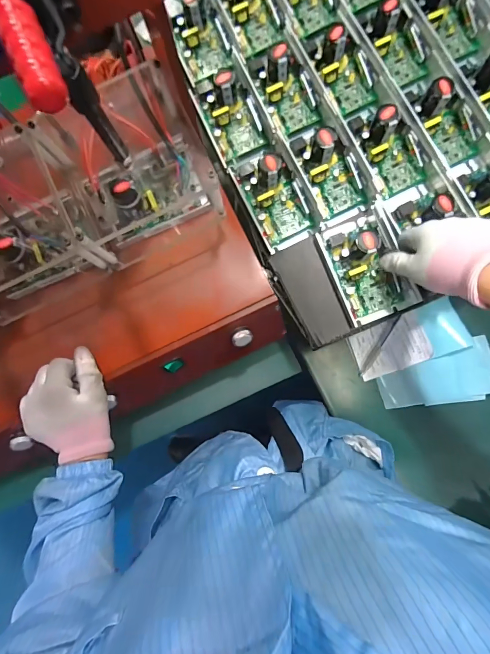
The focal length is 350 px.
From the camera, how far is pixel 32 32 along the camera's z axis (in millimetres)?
163

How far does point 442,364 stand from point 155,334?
45.6 cm

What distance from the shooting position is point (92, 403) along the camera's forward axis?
41.0 centimetres

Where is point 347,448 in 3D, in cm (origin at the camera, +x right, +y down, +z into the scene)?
(13.0, 15.5, 44.2)

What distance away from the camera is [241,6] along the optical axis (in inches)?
18.57

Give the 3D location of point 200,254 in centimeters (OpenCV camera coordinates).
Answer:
(-5.9, -9.7, 46.5)

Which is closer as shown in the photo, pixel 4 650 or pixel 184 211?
pixel 4 650

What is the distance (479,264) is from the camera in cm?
30.3

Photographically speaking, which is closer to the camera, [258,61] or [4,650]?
[4,650]

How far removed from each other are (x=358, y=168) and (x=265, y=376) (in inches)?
13.30

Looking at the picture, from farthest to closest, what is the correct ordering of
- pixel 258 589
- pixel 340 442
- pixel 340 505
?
pixel 340 442 > pixel 340 505 > pixel 258 589

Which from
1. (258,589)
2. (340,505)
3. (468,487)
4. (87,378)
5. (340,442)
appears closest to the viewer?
(258,589)

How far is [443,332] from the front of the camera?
56.2 centimetres

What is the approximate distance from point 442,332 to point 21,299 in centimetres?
61.9

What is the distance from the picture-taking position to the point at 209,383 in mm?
587

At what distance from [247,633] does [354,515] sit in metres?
0.09

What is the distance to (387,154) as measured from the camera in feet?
1.48

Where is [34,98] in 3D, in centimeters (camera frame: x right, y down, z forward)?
(-9.7, -10.5, 16.0)

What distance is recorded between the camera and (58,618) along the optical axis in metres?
0.31

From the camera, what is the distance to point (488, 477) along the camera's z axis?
1.794 feet

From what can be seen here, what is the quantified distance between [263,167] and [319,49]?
0.20 meters

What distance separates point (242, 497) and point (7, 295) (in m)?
0.38

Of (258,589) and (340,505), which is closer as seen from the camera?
(258,589)
